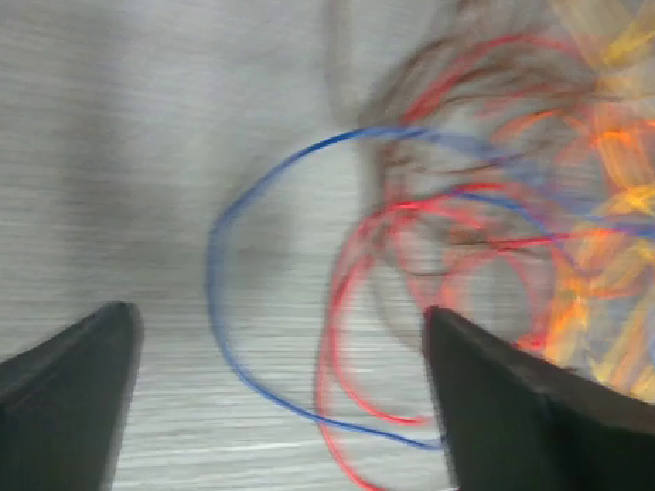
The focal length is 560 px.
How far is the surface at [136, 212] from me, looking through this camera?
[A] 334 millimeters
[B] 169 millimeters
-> [B]
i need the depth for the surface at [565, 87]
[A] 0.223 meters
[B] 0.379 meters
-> [A]
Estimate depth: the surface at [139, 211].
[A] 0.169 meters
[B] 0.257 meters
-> [A]
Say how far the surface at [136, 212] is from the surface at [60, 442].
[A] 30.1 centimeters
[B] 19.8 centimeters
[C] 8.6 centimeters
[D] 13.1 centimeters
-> [C]
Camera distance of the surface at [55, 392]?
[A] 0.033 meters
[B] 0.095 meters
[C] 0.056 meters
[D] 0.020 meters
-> [B]
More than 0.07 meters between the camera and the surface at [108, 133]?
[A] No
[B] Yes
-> [B]
